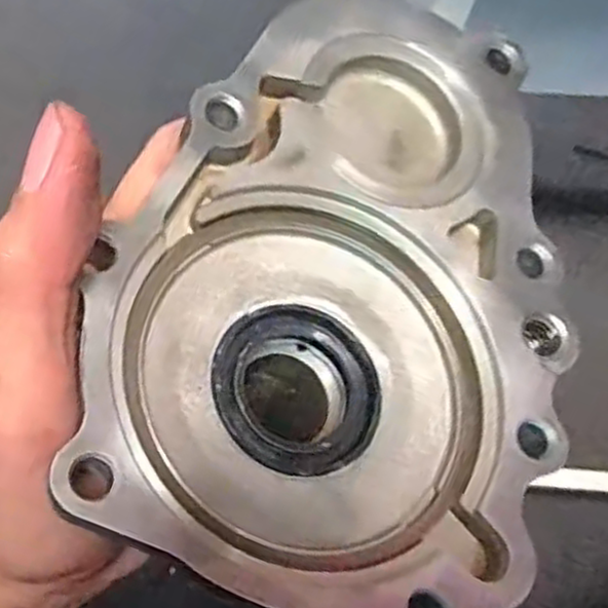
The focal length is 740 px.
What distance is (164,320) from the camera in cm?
17.7

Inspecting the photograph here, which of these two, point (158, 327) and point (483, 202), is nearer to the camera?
point (158, 327)

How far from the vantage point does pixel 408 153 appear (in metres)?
0.228

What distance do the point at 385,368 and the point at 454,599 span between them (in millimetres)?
60

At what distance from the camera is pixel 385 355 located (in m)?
0.201

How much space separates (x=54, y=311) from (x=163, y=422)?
36 millimetres

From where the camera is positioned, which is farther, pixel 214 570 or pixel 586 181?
pixel 586 181

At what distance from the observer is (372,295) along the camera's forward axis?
205 mm

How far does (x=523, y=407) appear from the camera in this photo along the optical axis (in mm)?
197

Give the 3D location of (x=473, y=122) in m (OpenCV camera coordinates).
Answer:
(0.044, -0.047, 0.231)

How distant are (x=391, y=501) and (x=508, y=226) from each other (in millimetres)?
84

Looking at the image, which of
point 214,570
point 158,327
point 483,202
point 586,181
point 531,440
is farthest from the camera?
point 586,181

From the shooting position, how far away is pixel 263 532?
0.166m

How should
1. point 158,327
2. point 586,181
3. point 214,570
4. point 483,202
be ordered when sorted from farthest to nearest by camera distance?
point 586,181 → point 483,202 → point 158,327 → point 214,570

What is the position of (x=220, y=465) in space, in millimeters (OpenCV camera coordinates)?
(-20, 38, 170)

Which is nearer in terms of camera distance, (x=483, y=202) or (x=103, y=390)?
(x=103, y=390)

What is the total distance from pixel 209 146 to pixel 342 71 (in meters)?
0.053

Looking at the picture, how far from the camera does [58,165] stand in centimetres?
14.4

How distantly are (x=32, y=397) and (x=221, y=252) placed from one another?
0.206 feet

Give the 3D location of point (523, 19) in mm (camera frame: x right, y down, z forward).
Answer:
(220, -292, 923)

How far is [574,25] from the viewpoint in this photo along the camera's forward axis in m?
0.913

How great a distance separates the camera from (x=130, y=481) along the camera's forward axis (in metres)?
0.150
